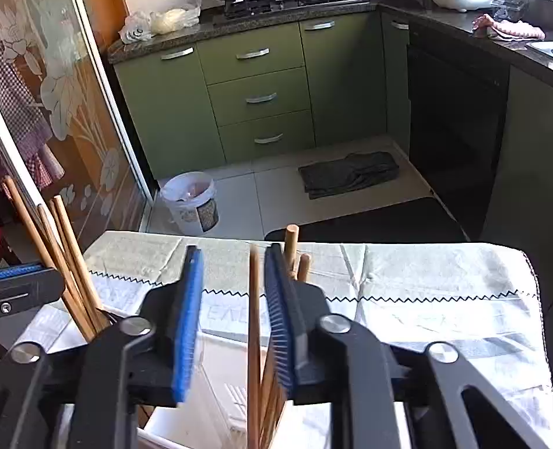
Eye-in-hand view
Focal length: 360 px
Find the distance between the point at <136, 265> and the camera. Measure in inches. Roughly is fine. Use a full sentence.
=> The distance between the lens and the point at <136, 265> is 18 in.
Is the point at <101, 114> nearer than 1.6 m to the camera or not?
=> Yep
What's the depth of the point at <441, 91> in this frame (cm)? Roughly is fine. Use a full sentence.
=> The camera sees the point at <441, 91> at a depth of 112 cm.
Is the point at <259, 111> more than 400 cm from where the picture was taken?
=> Nope
